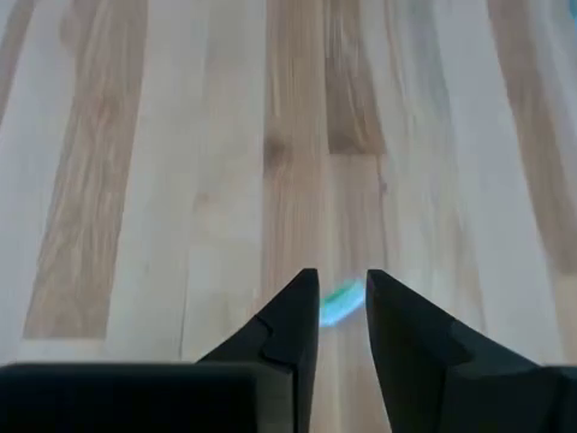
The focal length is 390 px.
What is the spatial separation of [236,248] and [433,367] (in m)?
0.188

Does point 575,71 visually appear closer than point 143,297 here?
No

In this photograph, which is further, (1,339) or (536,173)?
(536,173)

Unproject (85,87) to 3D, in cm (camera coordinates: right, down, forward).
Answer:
(-14.3, -9.1, 28.1)

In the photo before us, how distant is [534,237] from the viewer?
0.238m

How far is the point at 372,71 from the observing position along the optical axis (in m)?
0.283

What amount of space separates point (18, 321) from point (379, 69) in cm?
28.3

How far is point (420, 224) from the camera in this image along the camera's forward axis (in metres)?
0.243

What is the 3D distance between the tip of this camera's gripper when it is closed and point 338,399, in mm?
130

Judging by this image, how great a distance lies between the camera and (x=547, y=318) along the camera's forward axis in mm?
222

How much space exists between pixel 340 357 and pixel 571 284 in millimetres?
148

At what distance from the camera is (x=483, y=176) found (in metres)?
0.254

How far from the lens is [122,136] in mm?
267

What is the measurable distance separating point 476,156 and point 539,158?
4.4 centimetres

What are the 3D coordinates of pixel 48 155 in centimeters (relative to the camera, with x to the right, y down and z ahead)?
(-15.8, -4.0, 26.3)

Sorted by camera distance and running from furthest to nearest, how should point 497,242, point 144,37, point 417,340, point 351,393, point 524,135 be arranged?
point 144,37 > point 524,135 > point 497,242 > point 351,393 > point 417,340

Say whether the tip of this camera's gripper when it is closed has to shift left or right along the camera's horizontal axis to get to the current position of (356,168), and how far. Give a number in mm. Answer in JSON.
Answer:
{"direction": "right", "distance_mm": 30}

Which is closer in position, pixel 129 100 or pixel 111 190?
pixel 111 190

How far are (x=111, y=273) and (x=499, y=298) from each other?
0.232m

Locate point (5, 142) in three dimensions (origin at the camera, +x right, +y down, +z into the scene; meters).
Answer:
(-0.188, -0.049, 0.266)

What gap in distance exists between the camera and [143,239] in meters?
0.242

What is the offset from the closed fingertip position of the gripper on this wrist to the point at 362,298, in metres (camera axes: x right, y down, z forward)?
(0.028, 0.030, 0.119)

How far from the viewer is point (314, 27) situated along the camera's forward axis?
29.8cm

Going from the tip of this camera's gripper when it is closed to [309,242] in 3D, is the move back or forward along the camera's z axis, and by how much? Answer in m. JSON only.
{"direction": "forward", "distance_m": 0.131}

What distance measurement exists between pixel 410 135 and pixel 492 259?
0.097 meters

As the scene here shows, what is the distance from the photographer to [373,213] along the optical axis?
0.246 meters

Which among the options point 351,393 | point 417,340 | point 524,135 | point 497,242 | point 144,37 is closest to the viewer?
point 417,340
